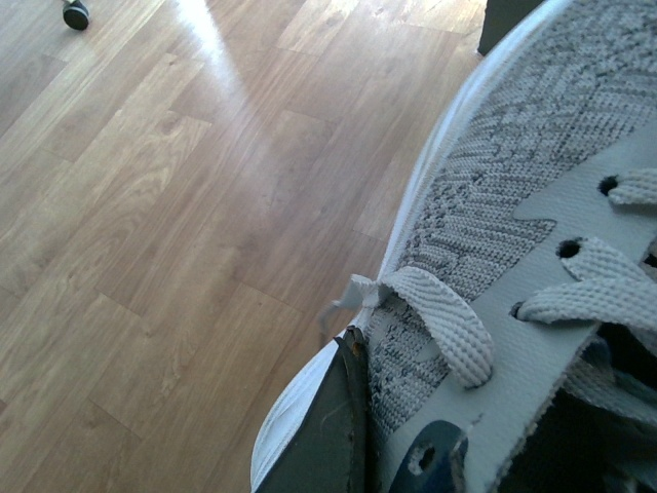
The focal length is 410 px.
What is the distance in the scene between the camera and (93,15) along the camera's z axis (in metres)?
1.019

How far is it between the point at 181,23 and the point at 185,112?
0.307 meters

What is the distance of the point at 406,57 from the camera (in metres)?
0.708

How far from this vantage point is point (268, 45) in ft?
2.697

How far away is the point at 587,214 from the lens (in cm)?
7.3

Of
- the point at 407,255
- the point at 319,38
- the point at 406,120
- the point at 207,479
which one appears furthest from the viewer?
the point at 319,38

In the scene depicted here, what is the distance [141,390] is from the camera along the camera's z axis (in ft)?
1.809

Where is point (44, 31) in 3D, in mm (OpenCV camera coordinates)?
(-717, -559, 1027)

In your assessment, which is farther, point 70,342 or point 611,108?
point 70,342

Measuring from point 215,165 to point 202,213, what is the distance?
3.74 inches

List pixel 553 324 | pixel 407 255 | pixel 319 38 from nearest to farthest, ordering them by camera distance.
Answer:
pixel 553 324 < pixel 407 255 < pixel 319 38

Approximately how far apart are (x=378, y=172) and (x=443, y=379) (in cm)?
56.5

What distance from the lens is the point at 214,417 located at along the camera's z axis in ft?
1.715

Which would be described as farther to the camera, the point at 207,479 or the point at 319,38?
the point at 319,38

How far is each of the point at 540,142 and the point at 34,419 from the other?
2.319 feet

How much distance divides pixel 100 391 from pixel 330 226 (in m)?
0.396

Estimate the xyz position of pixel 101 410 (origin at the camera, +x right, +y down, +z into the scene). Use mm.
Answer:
(-308, 214, 551)

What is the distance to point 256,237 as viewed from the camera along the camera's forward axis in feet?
2.053

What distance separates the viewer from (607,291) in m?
0.063

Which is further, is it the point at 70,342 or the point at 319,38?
the point at 319,38

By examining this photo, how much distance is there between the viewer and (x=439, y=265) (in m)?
0.086

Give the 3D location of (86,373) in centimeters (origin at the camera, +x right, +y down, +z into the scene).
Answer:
(-34.4, 17.2, 57.8)

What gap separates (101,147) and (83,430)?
510 millimetres
